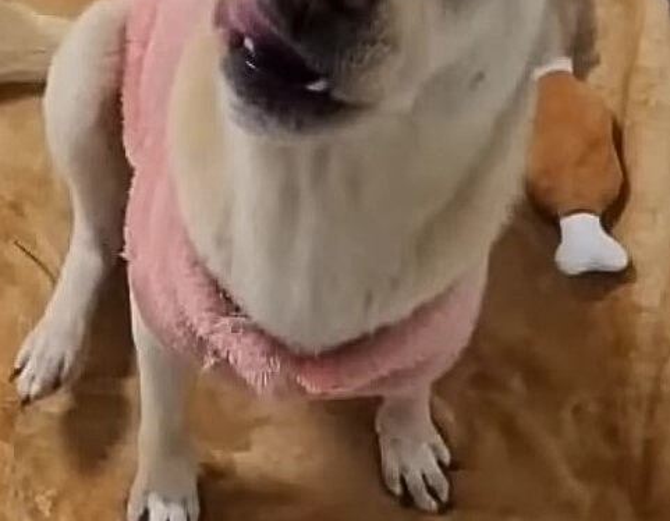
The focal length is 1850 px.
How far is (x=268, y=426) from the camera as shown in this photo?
1546 mm

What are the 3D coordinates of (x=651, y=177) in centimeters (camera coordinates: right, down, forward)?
(28, -7, 166)

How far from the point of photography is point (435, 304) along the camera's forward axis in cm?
125

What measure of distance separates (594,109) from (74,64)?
495mm

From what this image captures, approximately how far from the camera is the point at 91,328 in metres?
1.56

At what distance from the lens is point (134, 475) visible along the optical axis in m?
1.51

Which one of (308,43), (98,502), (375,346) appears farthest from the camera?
(98,502)

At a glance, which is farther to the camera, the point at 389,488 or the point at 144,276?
the point at 389,488

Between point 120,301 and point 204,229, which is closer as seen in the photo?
point 204,229

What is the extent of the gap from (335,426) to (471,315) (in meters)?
0.25

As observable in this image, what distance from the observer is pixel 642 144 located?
5.51 ft

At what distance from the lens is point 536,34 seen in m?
1.15

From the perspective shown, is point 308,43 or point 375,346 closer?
point 308,43

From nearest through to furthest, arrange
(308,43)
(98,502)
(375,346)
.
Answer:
(308,43) → (375,346) → (98,502)

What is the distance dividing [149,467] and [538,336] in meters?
0.36

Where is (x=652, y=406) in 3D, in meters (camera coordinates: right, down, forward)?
(0.27, 0.12, 1.57)

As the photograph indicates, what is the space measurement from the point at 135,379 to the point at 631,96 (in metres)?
0.53

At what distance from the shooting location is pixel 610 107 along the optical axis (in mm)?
1692

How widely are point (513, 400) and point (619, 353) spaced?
0.35 ft

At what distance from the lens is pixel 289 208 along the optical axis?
1175mm

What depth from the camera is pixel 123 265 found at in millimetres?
1563

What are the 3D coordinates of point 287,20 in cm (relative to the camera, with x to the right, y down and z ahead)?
(-3, -13, 103)

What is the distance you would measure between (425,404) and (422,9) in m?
0.51
